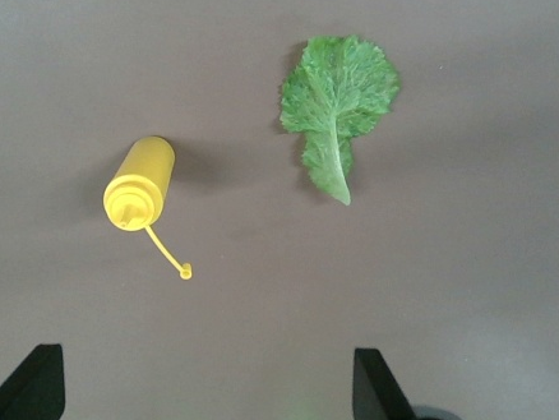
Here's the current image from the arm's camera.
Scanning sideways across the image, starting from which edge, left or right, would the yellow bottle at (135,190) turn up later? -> Right
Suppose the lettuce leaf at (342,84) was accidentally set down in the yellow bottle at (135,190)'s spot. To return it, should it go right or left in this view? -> Right
